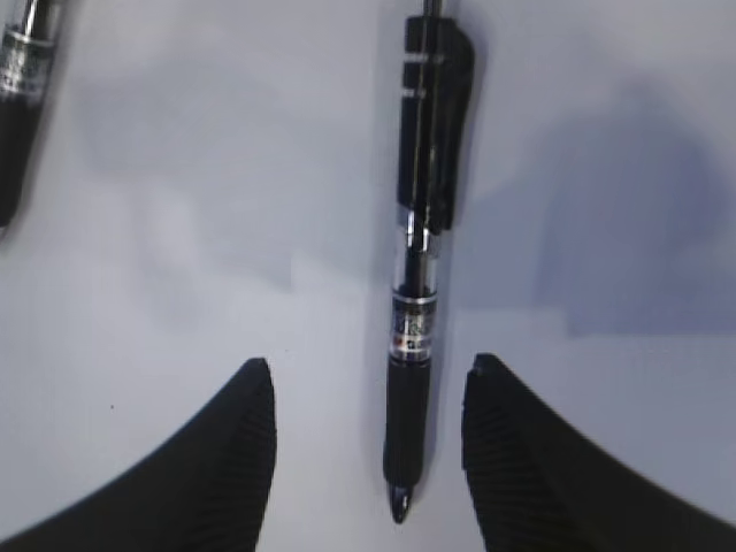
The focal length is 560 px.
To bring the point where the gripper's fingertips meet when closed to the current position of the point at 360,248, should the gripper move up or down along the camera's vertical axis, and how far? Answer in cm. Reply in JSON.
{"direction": "up", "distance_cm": 2.7}

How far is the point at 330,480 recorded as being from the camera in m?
0.179

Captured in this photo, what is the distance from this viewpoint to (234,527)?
0.293ft

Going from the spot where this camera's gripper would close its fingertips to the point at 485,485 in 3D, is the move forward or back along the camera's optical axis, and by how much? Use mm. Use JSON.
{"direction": "back", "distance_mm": 19}

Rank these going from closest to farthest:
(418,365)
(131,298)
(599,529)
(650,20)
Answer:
1. (599,529)
2. (650,20)
3. (418,365)
4. (131,298)

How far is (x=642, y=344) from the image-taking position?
0.470 feet

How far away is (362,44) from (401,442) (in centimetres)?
10.5

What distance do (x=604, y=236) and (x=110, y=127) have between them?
133mm

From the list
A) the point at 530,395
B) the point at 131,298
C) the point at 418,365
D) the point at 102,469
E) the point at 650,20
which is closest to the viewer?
the point at 530,395

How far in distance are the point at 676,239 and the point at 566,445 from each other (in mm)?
74

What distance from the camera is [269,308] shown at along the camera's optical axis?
164 mm

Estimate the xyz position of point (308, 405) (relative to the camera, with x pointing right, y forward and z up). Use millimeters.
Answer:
(-19, 171, -46)

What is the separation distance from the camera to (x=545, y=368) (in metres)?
0.151

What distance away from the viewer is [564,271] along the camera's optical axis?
5.59 inches

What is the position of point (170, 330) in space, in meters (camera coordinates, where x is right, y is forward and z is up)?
(-0.061, 0.174, -0.023)

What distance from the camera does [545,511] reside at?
0.073m

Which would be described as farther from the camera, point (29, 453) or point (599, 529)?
point (29, 453)

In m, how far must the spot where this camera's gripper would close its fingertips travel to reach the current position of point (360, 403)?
0.050

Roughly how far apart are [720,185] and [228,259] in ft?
0.412

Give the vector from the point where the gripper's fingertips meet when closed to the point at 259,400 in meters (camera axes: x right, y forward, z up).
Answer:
(-0.019, -0.018, -0.001)

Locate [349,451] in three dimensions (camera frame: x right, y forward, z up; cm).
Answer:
(-0.7, 17.4, -6.1)

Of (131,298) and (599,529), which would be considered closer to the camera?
(599,529)

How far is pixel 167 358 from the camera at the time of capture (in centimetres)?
17.8

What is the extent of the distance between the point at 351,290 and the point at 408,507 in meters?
0.070

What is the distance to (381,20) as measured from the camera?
0.134 metres

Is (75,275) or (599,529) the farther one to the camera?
(75,275)

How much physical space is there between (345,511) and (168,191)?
11.3cm
